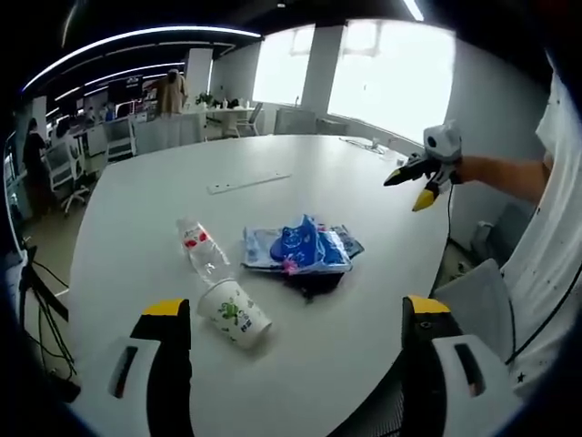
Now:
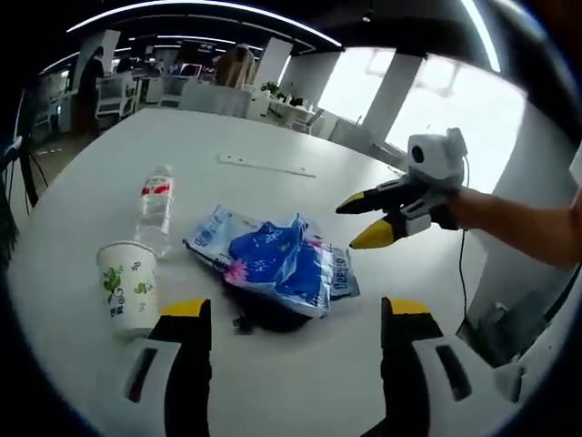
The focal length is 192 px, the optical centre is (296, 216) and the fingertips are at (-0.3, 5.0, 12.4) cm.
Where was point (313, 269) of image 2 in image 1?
[330, 245]
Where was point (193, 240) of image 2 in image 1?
[246, 261]
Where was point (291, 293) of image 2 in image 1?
[330, 262]
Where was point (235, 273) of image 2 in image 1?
[291, 267]
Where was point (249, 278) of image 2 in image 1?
[301, 265]
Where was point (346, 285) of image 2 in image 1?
[353, 247]
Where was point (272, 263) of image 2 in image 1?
[307, 251]
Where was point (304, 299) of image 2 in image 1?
[338, 263]
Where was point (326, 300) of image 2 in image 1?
[348, 260]
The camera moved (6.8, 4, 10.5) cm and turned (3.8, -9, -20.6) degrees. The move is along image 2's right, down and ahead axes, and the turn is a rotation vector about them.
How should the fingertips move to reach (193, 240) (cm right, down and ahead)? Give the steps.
In image 1: (246, 261)
Lens distortion: too large to triangulate
Depth by eye ≈ 21.0 cm
Right of the camera ≈ -12.7 cm
Down from the camera ≈ 3.0 cm
From the fingertips = (right, down, depth) - fingertips = (-12.7, 3.0, 21.0) - (-0.3, 5.0, 12.4) = (-12.4, -2.0, 8.6) cm
Is that point where the fingertips would close? no
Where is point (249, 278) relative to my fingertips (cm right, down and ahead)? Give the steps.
In image 1: (301, 265)
Lens distortion: small
Without the rotation = (301, 265) rotated by (-3.8, 9, 20.6) degrees = (311, 283)
Shift in x = 311 - 249 = 62 px
Pixels from centre = 311 - 296 = 15 px
Depth = (focal length · move right - pixels from centre · move ahead) / shift = (192 · 6.8 - 15 · 10.5) / 62 = (1305.6 - 157.5) / 62 = 1148.1 / 62 = 18.5 cm
Right of the camera ≈ -4.8 cm
Down from the camera ≈ 6.3 cm
From the fingertips = (right, down, depth) - fingertips = (-4.8, 6.3, 18.5) - (-0.3, 5.0, 12.4) = (-4.5, 1.3, 6.1) cm
Is that point where the fingertips would close? no
